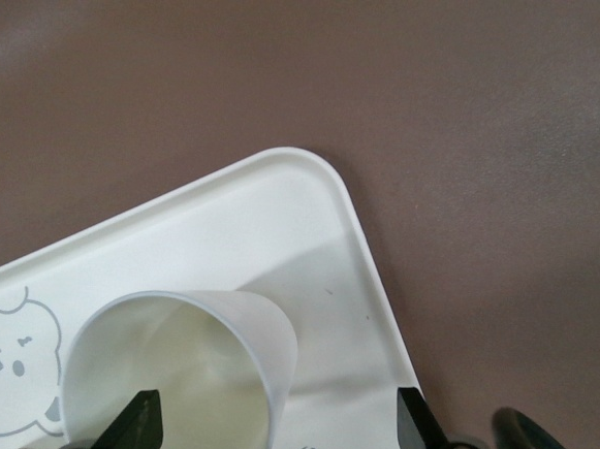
**What is the full left/right, up/down, forward/back move of the jaws toward the cup at pixel (x=216, y=350)?**
1 inch to the left; 0 inches up; 2 inches forward

**Is the gripper lined up with the tray at pixel (x=266, y=226) to within 1.8 inches? Yes or no?**
No

**Camera-to-tray at pixel (x=266, y=226) range?**
Roughly 8 inches

